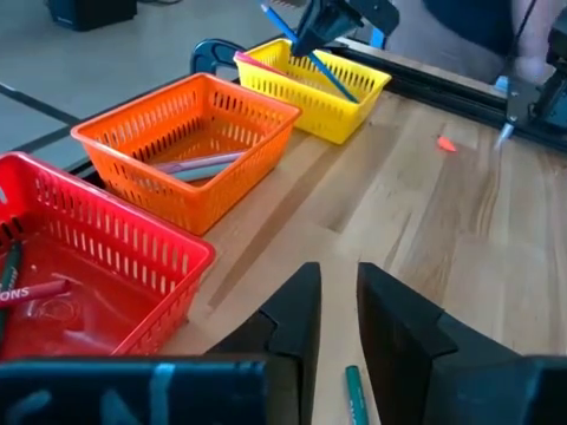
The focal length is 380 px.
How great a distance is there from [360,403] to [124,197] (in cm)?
21.6

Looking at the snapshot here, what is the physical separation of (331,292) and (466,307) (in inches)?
3.94

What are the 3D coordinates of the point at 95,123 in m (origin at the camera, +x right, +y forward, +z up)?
(-0.134, 0.282, 0.064)

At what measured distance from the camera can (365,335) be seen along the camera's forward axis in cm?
9.1

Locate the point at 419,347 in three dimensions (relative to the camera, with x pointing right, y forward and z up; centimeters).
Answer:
(2.2, 6.1, -2.2)

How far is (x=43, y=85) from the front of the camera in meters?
2.166

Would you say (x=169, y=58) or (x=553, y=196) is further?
(x=169, y=58)

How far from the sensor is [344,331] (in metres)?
0.242

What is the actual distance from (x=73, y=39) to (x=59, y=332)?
3.041 m

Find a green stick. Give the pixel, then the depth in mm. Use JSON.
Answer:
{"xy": [351, 391], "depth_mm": 209}

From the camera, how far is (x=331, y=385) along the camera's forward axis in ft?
0.701

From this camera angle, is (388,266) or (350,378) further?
(388,266)

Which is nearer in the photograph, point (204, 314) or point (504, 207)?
point (204, 314)

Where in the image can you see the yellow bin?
(310, 72)

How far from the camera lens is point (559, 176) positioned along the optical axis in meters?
0.428

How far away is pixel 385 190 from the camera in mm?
364

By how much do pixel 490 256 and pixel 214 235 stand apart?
229 millimetres

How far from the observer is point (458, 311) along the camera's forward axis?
26.4 cm

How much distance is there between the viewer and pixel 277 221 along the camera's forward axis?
31.3 cm
